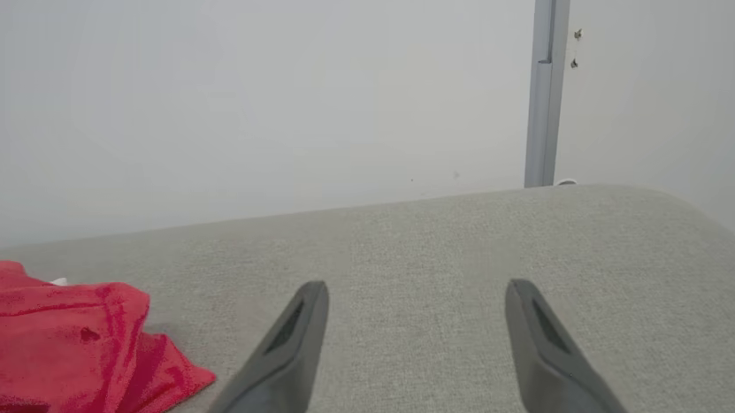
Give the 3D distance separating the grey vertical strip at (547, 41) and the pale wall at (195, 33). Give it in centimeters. Around 47.3 cm.
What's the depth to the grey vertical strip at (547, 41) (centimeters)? Around 62.2 cm.
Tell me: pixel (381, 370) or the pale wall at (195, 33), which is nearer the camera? Pixel (381, 370).
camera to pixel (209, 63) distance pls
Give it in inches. Around 22.0 in.
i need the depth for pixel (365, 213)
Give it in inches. Around 17.6 in.
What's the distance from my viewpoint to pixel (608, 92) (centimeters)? Around 66.5 cm.
